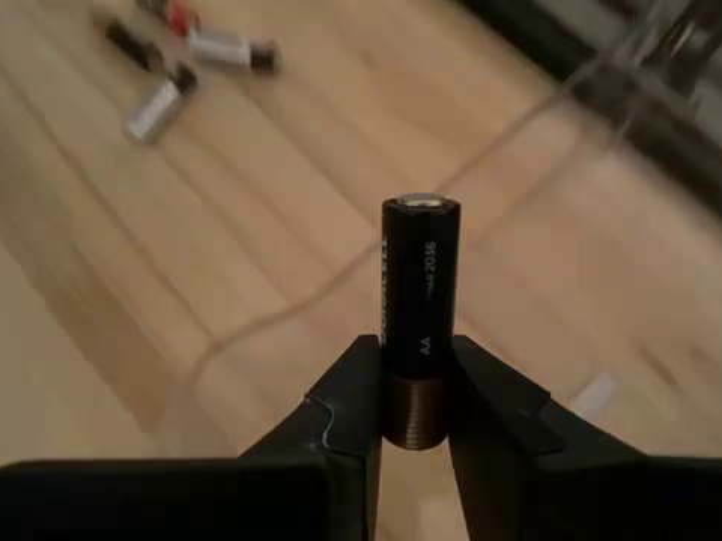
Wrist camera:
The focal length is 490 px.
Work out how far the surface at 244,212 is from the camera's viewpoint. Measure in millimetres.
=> 245 millimetres.
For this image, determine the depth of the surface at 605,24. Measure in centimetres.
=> 26.0 centimetres.
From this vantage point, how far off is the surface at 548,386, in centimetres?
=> 21.5 centimetres.
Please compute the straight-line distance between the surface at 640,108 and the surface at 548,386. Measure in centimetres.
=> 15.5 centimetres.
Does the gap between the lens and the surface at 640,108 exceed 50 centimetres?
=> No.
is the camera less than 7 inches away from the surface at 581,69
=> No.
